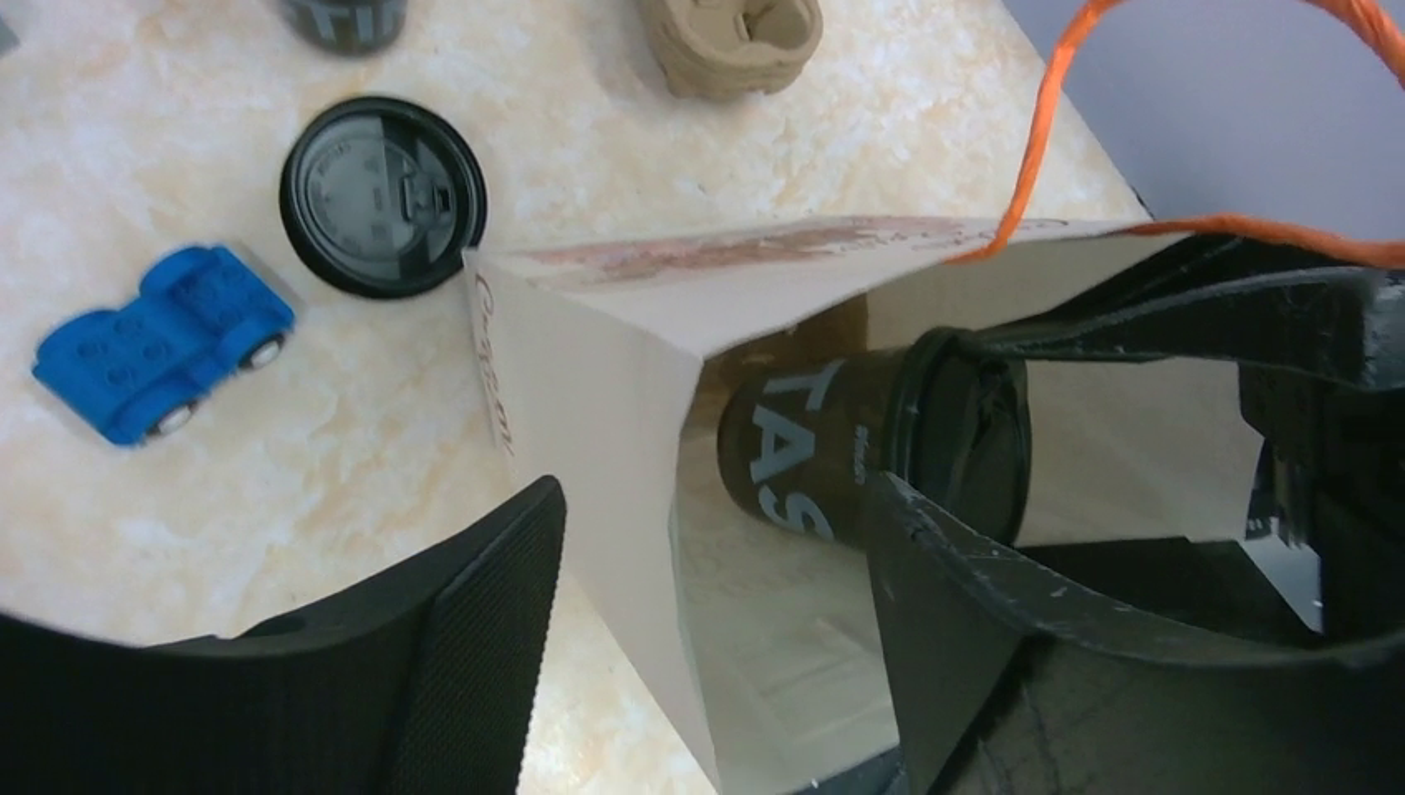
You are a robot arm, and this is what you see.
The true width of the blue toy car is 5 cm.
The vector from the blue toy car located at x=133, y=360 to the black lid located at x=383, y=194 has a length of 13 cm.
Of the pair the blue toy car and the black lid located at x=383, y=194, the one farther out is the black lid.
